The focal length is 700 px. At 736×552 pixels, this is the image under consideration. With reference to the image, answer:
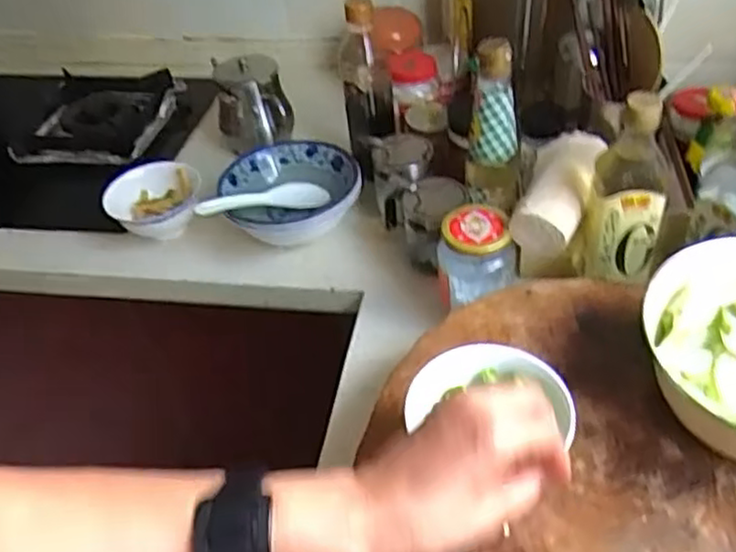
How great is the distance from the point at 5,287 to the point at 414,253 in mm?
552

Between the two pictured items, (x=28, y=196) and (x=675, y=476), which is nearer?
(x=675, y=476)

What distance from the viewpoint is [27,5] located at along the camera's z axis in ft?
4.299

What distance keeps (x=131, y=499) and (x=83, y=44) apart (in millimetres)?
1167

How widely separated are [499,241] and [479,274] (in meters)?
0.044

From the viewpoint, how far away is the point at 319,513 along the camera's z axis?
34.3 centimetres

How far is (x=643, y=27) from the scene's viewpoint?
0.777m

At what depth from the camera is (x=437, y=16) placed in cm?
111.1

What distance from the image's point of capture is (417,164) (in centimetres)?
84.9

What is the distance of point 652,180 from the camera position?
2.162 ft

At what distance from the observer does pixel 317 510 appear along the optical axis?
34.4 centimetres

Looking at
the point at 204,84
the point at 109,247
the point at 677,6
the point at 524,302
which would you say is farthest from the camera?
the point at 204,84

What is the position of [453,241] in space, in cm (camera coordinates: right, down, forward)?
(8.7, -3.5, 70.2)

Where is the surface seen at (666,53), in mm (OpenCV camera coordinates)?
(368, -274, 835)

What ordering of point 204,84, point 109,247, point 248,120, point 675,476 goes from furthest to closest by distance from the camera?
point 204,84 > point 248,120 > point 109,247 > point 675,476

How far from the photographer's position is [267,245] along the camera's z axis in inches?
35.98

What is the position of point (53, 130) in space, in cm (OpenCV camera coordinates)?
(-49.0, -22.8, 113.0)

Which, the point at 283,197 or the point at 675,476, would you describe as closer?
the point at 675,476

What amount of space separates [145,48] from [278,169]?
50.4 centimetres

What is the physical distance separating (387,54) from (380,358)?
1.713ft

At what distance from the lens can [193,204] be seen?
0.857 m

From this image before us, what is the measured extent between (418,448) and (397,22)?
81.6cm

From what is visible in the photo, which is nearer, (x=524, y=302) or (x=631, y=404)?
(x=631, y=404)
